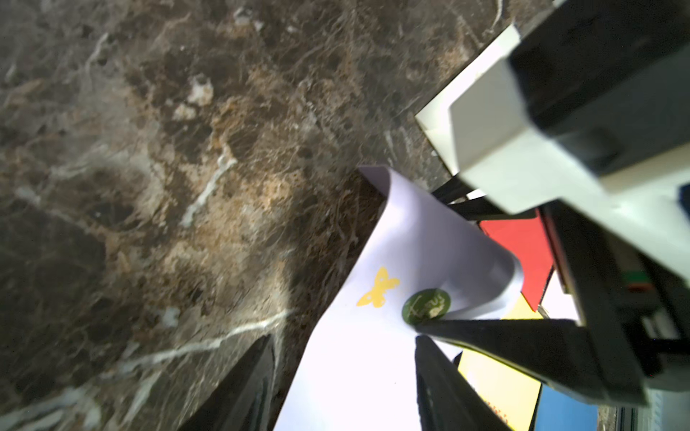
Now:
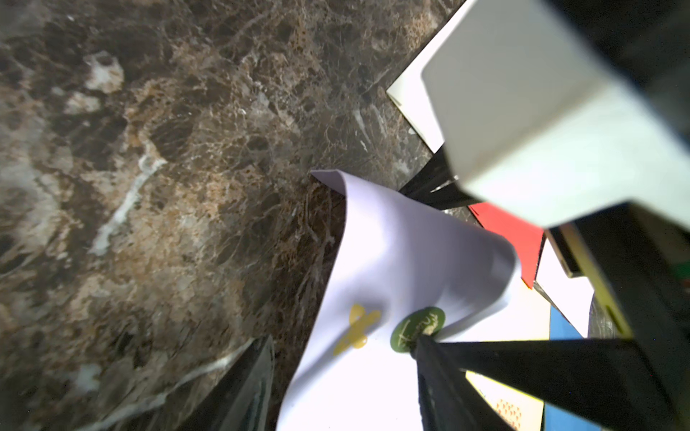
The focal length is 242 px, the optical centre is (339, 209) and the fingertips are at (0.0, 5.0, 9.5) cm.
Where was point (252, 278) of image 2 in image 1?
[290, 261]
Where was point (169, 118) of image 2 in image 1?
[241, 128]
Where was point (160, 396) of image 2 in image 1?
[216, 341]
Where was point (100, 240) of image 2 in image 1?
[187, 216]
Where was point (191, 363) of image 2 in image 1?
[240, 320]
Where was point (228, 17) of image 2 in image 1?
[291, 48]
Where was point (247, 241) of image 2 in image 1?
[289, 231]
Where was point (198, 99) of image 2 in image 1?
[264, 114]
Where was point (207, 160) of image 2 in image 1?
[265, 163]
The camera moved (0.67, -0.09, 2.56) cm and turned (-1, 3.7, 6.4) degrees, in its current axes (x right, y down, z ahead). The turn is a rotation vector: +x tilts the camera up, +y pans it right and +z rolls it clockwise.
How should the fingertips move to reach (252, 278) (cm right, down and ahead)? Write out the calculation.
In image 1: (290, 261)
Lens distortion: small
Corrected for the turn = (290, 261) rotated by (1, -3.7, -6.4) degrees = (280, 263)
Parallax in x = 280 - 252 = 28 px
Pixels from centre = 280 - 339 = -59 px
Depth = (focal length × move right - pixels from centre × move ahead) / parallax = (242 × 0.67 - (-59) × 2.56) / 28 = (162.14 - (-151.04)) / 28 = 313.18 / 28 = 11.2 cm
Right of the camera ≈ -4.0 cm
Down from the camera ≈ 3.0 cm
From the fingertips = (right, down, depth) - fingertips = (-4.0, 3.0, 11.2) - (0.0, 5.0, 9.5) = (-4.0, -2.0, 1.7) cm
Between the fingers? no
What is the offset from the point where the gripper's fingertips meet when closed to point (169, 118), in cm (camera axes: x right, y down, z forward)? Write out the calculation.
In image 1: (241, 128)
Lens distortion: small
Corrected for the turn = (241, 128) rotated by (1, -3.7, -6.4) degrees = (213, 134)
Parallax in x = 213 - 169 = 44 px
Pixels from centre = 213 - 339 = -126 px
Depth = (focal length × move right - pixels from centre × move ahead) / parallax = (242 × 0.67 - (-126) × 2.56) / 44 = (162.14 - (-322.56)) / 44 = 484.7 / 44 = 11.0 cm
Right of the camera ≈ -7.7 cm
Down from the camera ≈ -3.9 cm
From the fingertips = (right, down, depth) - fingertips = (-7.7, -3.9, 11.0) - (0.0, 5.0, 9.5) = (-7.7, -8.9, 1.5) cm
Between the fingers? no
